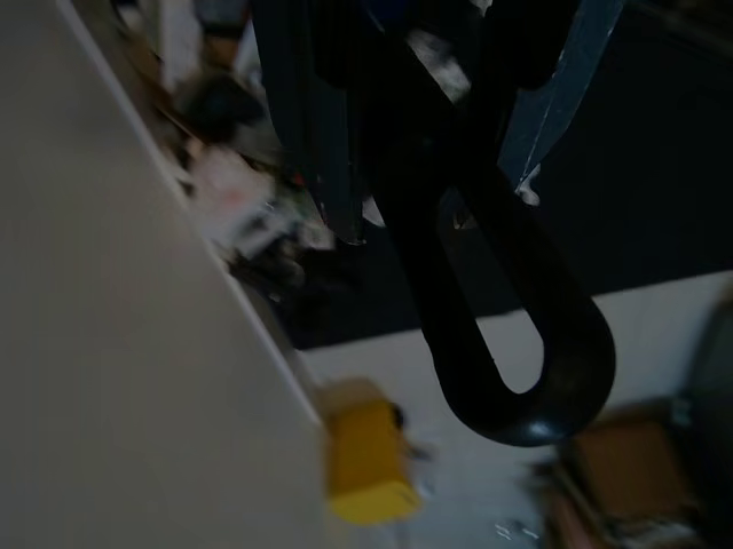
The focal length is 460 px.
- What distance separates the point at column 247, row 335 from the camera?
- Maybe 37.5 inches.
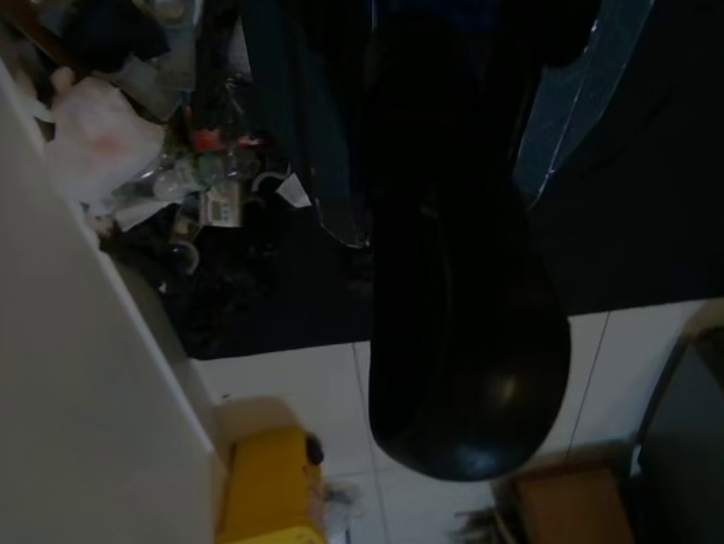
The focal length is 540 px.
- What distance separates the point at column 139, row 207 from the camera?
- Maybe 32.5 inches.
